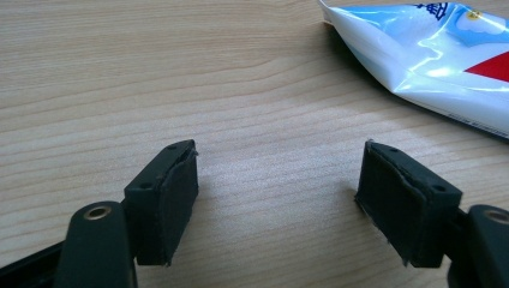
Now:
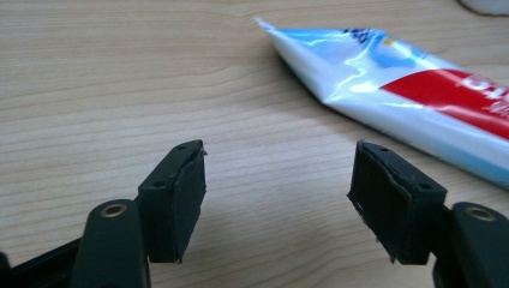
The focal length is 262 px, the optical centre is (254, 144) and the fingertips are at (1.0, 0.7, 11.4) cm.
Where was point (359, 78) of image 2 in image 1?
[437, 60]
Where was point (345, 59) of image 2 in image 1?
[419, 39]
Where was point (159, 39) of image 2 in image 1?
[196, 32]
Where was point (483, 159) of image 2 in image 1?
out of view
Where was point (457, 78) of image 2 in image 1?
out of view
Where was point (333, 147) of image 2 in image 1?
[406, 143]
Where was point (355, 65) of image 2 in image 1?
[432, 45]
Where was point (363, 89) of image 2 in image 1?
[443, 73]
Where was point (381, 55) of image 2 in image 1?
[465, 32]
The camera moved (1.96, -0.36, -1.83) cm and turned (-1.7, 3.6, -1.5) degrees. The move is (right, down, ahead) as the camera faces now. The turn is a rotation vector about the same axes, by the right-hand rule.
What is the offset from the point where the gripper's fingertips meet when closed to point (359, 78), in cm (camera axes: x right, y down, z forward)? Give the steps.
Match in image 1: (437, 60)
Lens distortion: small
With the camera's turn undone = (437, 60) rotated by (1.7, -3.6, 1.5) degrees = (417, 59)
Disparity in x = 417 - 359 = 58 px
Pixels from centre = 417 - 254 = 163 px
Depth = (focal length * move right - pixels from centre * move ahead) / disparity = (262 * 1.96 - 163 * (-1.83)) / 58 = (513.52 - (-298.29)) / 58 = 811.81 / 58 = 14.0 cm
Right of the camera = (x - centre x) * depth / focal length = (359 - 254) * 14.0 / 262 = 5.6 cm
Down from the camera = (y - centre y) * depth / focal length = (78 - 144) * 14.0 / 262 = -3.5 cm
Offset = (right, down, depth) - fingertips = (5.6, -3.5, 14.0) - (1.0, 0.7, 11.4) = (4.6, -4.2, 2.6) cm
Between the fingers? no
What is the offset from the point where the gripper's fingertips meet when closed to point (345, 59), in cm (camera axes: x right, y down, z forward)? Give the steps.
Match in image 1: (419, 39)
Lens distortion: small
With the camera's turn undone = (419, 39) rotated by (1.7, -3.6, 1.5) degrees = (401, 38)
Disparity in x = 401 - 345 = 56 px
Pixels from centre = 401 - 254 = 147 px
Depth = (focal length * move right - pixels from centre * move ahead) / disparity = (262 * 1.96 - 147 * (-1.83)) / 56 = (513.52 - (-269.01)) / 56 = 782.53 / 56 = 14.0 cm
Right of the camera = (x - centre x) * depth / focal length = (345 - 254) * 14.0 / 262 = 4.9 cm
Down from the camera = (y - centre y) * depth / focal length = (59 - 144) * 14.0 / 262 = -4.5 cm
Offset = (right, down, depth) - fingertips = (4.9, -4.5, 14.0) - (1.0, 0.7, 11.4) = (3.9, -5.2, 2.6) cm
Between the fingers? no
